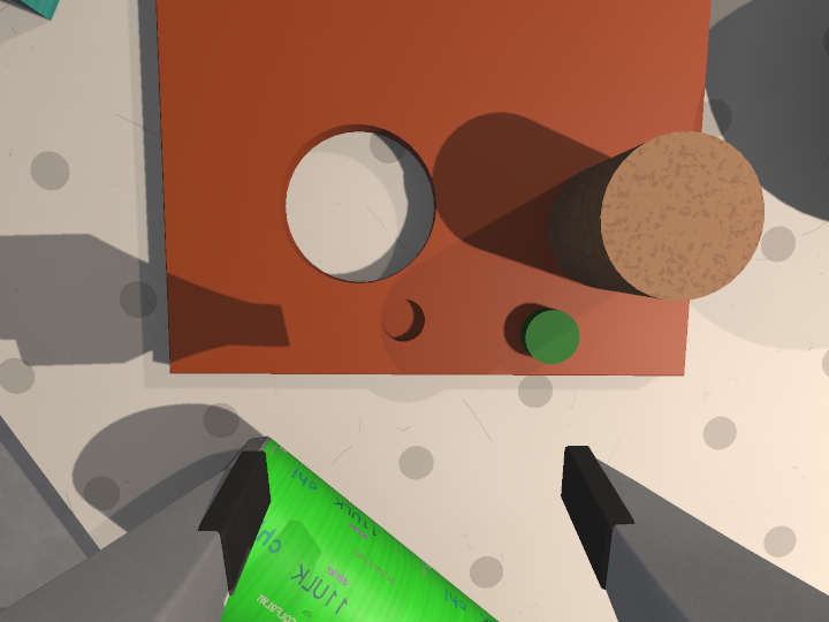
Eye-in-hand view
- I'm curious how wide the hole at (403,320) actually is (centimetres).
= 1.5
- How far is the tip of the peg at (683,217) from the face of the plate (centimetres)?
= 4.6
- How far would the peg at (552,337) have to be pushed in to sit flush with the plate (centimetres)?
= 0.7
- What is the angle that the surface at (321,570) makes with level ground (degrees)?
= 39
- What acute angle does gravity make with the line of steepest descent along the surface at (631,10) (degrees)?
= 90
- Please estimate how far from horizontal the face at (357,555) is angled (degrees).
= 60
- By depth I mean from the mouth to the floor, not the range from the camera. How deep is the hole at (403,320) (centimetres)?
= 0.4
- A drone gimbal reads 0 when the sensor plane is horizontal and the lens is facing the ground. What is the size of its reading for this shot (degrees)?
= 7
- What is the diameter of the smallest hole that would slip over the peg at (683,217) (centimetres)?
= 4.4
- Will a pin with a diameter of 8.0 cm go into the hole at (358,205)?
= no
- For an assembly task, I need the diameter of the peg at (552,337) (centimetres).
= 1.9
